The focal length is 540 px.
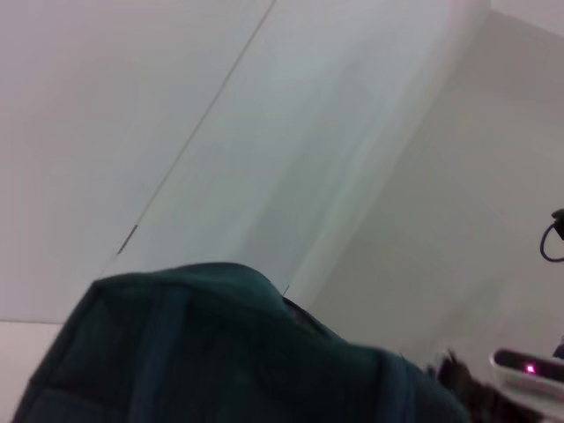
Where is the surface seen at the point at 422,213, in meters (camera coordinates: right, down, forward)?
(0.400, -0.001, 1.470)

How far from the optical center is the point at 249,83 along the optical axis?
2.380 feet

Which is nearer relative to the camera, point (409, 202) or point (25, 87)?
point (25, 87)

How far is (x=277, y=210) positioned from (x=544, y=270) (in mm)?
826

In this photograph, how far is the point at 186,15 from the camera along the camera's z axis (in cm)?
56.5

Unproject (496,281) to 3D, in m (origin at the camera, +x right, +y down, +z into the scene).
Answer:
(0.581, 0.179, 1.428)

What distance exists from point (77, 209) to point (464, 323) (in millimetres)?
1148

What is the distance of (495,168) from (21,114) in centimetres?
128.9

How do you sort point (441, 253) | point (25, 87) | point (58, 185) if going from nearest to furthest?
point (25, 87) → point (58, 185) → point (441, 253)

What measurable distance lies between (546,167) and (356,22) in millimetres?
825

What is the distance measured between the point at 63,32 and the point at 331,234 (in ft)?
3.228

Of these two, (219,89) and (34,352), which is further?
(219,89)

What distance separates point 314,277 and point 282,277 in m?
0.225

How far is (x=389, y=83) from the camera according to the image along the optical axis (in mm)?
1161

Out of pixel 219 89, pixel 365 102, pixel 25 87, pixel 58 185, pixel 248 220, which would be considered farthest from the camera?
pixel 365 102

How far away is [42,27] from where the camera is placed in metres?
0.436

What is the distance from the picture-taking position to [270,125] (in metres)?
0.826

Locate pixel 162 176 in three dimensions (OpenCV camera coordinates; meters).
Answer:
(-0.140, -0.046, 0.664)

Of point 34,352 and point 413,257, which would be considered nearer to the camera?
point 34,352

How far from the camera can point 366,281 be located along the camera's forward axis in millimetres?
1466

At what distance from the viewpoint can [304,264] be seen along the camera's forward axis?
4.254 ft

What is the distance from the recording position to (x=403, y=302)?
1.449 meters

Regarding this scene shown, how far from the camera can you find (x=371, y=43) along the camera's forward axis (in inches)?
39.01
